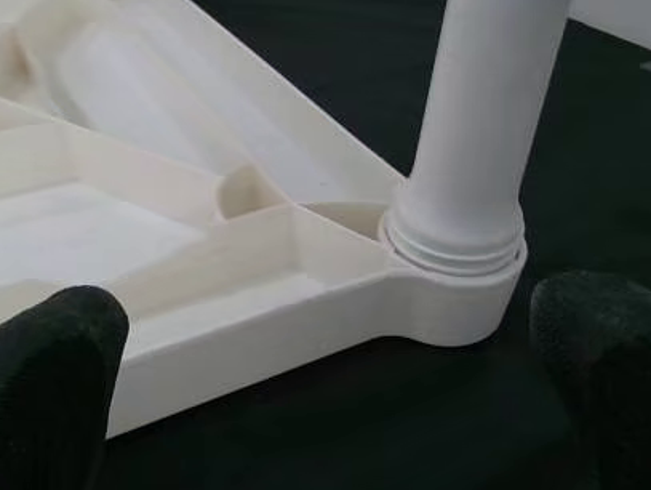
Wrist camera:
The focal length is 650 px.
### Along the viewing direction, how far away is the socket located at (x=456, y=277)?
About 22.6 cm from the camera.

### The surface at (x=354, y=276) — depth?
The camera is 24.6 cm from the surface at (x=354, y=276).

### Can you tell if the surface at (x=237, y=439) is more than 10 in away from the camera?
No.

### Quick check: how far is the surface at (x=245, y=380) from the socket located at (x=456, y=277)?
Straight line: 8.0 cm.

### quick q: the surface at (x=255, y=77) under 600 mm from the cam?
Yes.

